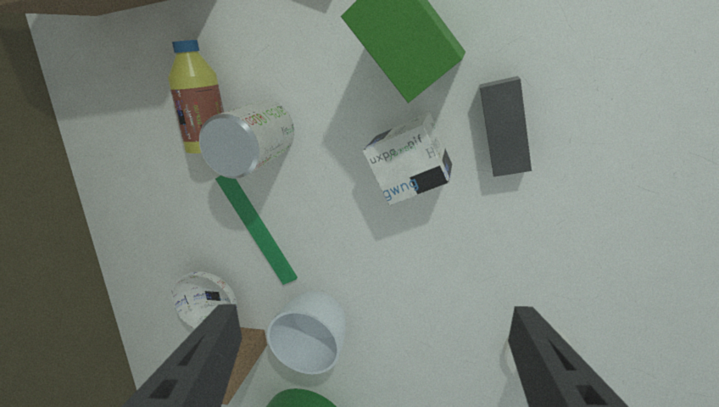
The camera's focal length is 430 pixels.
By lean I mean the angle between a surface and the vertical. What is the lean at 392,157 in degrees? 90°
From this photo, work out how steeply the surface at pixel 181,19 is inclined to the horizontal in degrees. 0°
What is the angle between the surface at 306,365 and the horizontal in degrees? 88°
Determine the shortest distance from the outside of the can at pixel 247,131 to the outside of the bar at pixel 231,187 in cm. 5.6 cm
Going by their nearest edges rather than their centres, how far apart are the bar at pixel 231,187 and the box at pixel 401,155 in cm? 21.2 cm
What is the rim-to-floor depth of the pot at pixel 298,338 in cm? 6.4 cm
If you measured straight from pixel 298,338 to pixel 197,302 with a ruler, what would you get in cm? 18.3 cm
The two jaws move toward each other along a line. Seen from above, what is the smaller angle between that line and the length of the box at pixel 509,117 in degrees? 76°
